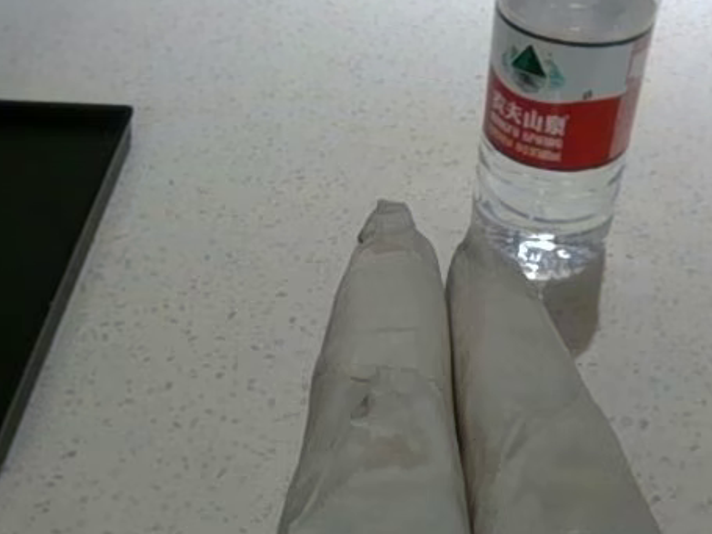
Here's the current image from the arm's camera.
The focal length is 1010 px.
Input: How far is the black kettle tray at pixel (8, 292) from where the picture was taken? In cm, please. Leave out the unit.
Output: 43.4
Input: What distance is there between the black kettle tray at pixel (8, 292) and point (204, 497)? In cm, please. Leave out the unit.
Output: 14.0
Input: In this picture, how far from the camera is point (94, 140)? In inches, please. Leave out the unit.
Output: 20.7
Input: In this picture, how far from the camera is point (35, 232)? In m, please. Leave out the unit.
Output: 0.464
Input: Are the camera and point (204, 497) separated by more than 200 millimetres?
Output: Yes.
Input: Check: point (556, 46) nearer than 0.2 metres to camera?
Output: No.
